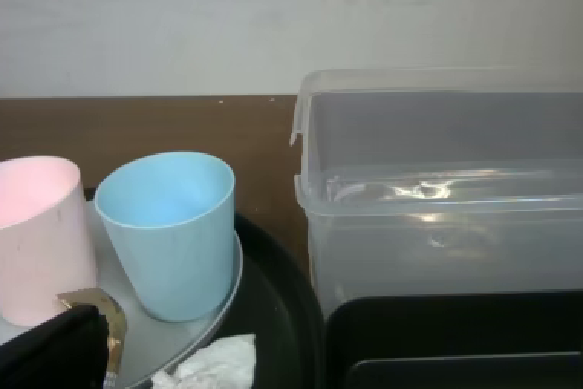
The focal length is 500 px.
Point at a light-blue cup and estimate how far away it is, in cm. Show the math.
Pixel: (164, 198)
Edge pixels: (165, 153), (165, 320)
Apparent size = 320 - 153 = 167 px
Real size: about 10.2 cm
Distance from the camera = focal length * real size / apparent size = 500 * 10.2 / 167 = 30.5 cm
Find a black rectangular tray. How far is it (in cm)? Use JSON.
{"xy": [449, 360], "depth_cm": 28.6}
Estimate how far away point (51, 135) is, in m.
0.551
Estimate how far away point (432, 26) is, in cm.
59.2
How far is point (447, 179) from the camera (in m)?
0.441
